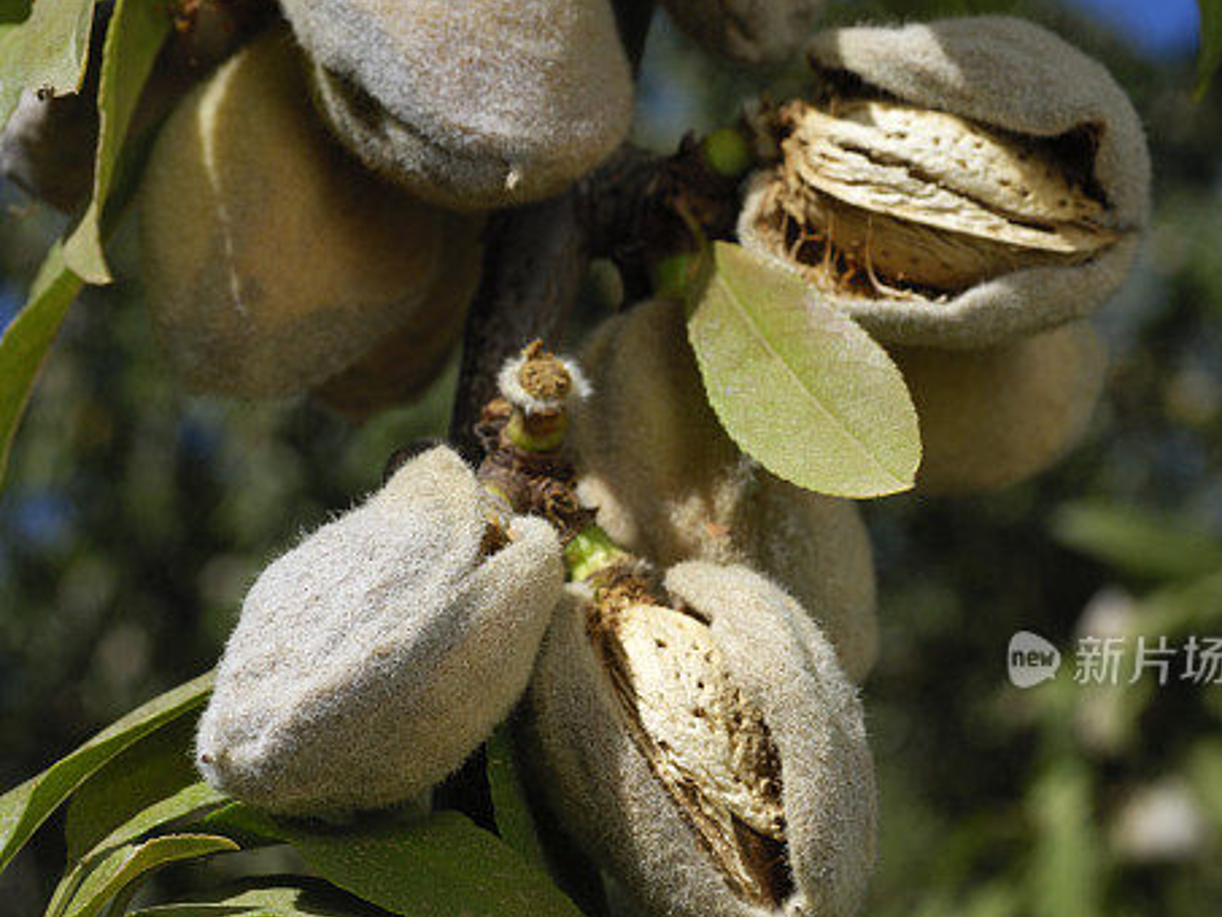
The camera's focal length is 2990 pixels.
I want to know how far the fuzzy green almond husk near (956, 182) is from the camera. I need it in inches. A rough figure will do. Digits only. 12
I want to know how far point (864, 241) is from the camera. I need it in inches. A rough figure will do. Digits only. 12
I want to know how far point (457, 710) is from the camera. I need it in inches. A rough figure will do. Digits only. 10
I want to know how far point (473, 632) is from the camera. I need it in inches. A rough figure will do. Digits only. 10
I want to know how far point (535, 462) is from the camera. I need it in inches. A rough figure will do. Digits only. 11
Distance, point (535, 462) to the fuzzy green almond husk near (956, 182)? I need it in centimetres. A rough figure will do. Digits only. 5
